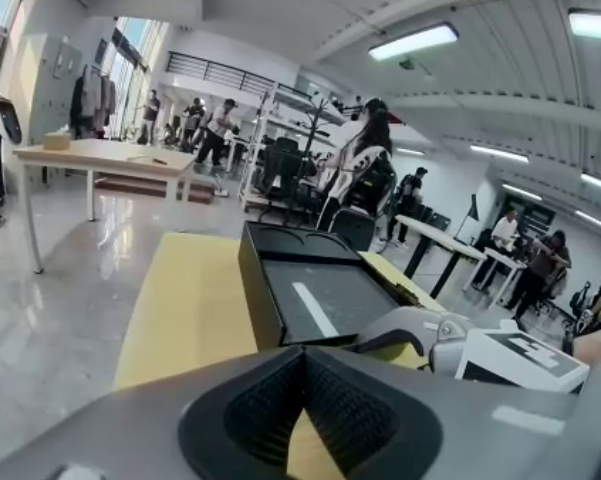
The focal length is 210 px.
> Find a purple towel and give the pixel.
Not in the image
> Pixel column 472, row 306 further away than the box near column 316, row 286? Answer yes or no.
Yes
